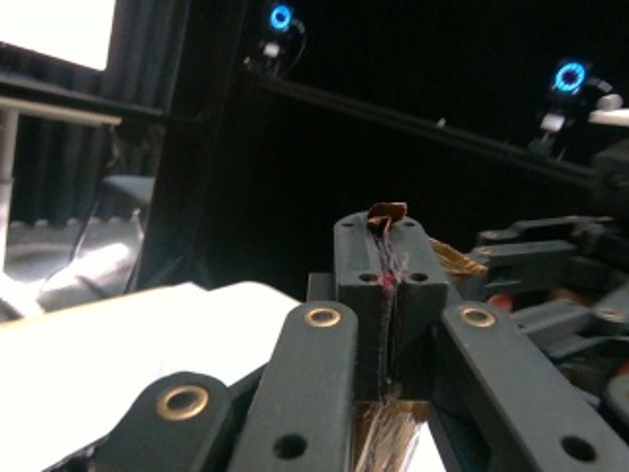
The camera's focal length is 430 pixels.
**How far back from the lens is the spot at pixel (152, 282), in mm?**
1609 millimetres

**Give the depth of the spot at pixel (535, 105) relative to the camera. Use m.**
1.173 metres

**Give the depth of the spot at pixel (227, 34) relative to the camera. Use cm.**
139.8 centimetres

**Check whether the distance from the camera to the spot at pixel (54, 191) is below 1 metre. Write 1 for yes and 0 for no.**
0

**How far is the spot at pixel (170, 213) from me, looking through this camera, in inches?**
60.9 inches

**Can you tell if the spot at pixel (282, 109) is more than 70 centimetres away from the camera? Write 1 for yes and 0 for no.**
1

